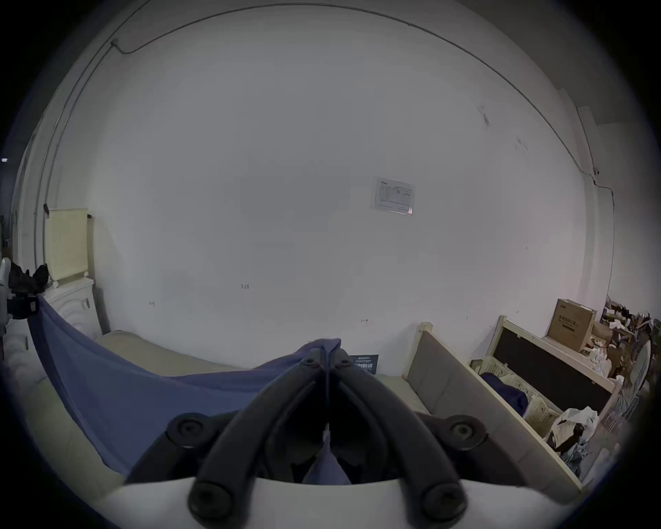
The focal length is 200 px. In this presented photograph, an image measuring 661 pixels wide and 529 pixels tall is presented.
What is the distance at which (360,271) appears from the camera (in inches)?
36.91

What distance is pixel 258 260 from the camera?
2.858ft

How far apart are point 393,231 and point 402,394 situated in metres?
0.834

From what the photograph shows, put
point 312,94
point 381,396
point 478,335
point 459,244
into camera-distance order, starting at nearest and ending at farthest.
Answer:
point 381,396 → point 312,94 → point 459,244 → point 478,335

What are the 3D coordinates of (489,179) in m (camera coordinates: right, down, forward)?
(1.049, -0.564, 0.937)

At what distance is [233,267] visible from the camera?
2.824ft

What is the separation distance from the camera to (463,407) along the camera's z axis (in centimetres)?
49.1

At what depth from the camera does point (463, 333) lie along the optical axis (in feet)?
3.609

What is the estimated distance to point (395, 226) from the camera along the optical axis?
92.0cm

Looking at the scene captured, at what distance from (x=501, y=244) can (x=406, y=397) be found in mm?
1176

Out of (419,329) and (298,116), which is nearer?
(298,116)

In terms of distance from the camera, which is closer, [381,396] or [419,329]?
[381,396]

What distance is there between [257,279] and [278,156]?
1.916 ft

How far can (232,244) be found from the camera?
843 mm

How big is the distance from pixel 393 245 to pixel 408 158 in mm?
465

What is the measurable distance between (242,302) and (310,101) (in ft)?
3.492

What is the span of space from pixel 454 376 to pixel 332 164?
3.525ft

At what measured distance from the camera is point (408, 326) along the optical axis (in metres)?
1.023

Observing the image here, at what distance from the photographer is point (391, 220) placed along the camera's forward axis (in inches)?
35.97

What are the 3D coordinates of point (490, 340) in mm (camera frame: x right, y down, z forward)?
(1296, 609, 1165)

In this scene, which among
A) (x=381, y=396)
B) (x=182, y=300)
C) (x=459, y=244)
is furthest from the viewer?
(x=459, y=244)

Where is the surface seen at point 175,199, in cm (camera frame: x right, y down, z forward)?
(-79.6, -33.7, 76.1)

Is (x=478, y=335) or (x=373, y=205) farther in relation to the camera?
(x=478, y=335)
